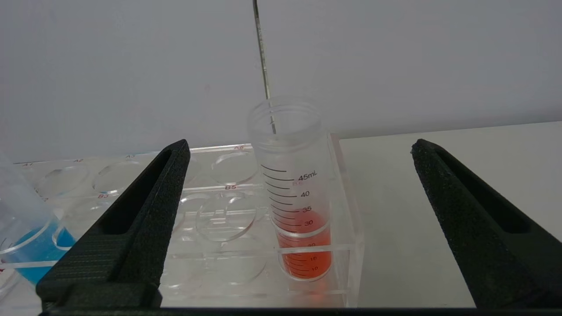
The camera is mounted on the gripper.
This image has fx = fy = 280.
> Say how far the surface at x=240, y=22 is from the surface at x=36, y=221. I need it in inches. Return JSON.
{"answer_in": 7.9}
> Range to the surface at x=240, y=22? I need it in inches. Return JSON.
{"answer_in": 9.5}
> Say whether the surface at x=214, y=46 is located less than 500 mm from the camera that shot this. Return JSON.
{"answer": true}
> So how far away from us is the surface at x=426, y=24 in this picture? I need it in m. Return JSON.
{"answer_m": 0.244}
